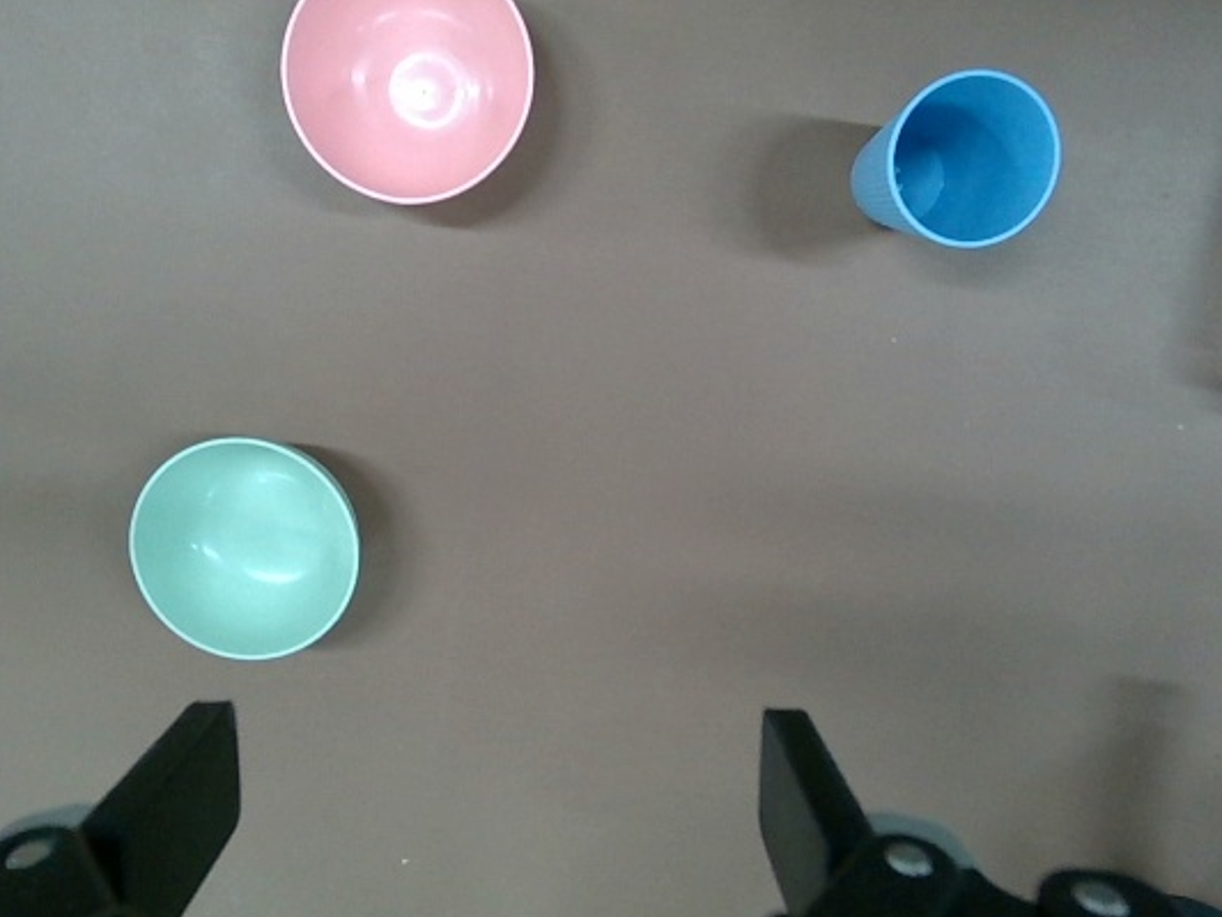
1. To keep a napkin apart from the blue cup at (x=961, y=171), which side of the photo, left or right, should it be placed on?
left
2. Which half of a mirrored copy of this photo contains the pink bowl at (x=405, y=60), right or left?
right
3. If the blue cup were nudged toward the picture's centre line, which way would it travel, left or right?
left
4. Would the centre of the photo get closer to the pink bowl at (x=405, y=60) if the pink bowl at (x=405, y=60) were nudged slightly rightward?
yes
